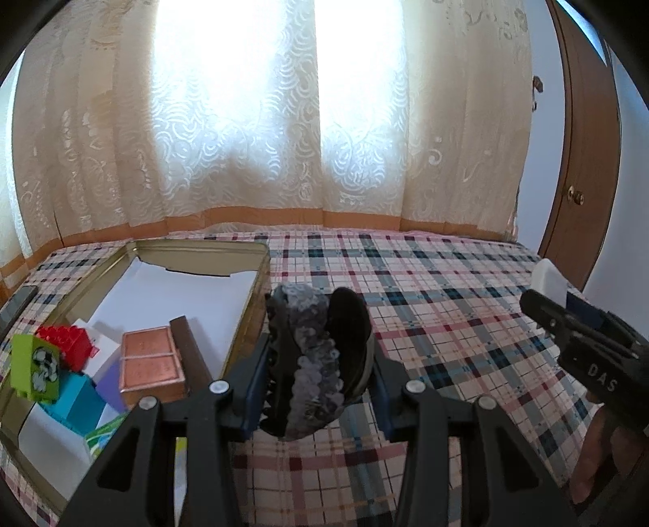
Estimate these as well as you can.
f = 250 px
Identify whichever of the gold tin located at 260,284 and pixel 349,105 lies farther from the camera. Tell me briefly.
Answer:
Pixel 349,105 is more distant.
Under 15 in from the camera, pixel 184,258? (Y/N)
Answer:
Y
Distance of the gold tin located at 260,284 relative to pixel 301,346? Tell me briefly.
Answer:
About 4.6 in.
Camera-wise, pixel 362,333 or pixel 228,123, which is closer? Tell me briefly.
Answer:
It's pixel 362,333.
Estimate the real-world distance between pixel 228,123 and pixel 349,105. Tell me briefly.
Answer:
They're about 7.6 in apart.
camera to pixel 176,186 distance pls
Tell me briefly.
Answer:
About 13.3 in.
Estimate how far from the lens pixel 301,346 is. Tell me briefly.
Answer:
I'd say 3.7 in.
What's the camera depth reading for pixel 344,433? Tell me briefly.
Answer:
Roughly 5.5 in.
